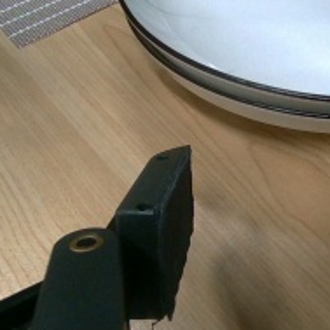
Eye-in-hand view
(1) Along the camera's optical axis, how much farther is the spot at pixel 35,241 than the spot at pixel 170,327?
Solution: around 0.026m
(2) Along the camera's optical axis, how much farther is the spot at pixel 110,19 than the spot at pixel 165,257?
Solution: around 0.136m
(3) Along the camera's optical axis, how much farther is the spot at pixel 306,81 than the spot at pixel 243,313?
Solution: around 0.039m
